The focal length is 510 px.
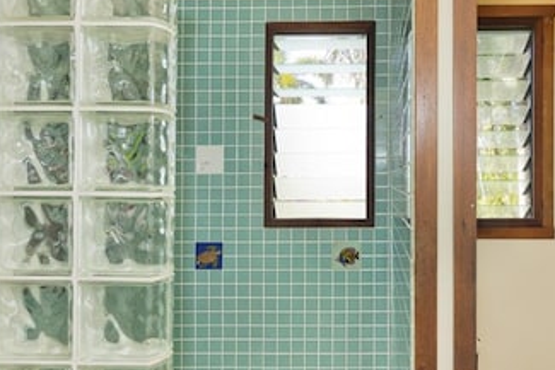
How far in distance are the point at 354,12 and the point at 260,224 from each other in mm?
1124

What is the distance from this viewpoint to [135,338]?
1202 mm

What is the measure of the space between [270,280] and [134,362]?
1.34 m

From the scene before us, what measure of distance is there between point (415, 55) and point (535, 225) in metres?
1.73

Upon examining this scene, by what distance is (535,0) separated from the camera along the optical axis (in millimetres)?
2526

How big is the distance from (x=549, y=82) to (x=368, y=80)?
3.00 feet

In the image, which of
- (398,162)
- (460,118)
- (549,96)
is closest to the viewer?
(460,118)

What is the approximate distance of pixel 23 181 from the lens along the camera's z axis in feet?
4.12

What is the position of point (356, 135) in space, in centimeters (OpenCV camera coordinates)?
(40, -24, 253)

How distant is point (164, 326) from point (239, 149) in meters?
1.42

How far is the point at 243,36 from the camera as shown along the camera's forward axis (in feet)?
8.39

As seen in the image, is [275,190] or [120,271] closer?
[120,271]

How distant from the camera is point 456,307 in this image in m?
1.13

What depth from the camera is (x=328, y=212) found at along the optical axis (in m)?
2.50

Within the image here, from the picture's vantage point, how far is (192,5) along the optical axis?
102 inches

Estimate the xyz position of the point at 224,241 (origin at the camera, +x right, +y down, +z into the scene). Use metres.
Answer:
(-0.25, 0.28, 2.51)

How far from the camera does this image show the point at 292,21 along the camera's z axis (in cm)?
253

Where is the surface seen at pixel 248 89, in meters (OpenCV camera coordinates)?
(-0.13, -0.46, 2.55)

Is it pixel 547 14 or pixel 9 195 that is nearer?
pixel 9 195

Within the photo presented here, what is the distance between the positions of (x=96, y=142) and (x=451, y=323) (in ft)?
3.06

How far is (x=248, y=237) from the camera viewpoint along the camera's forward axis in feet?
8.23

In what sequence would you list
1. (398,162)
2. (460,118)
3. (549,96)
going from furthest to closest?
(549,96)
(398,162)
(460,118)

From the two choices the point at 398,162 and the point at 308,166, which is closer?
the point at 398,162
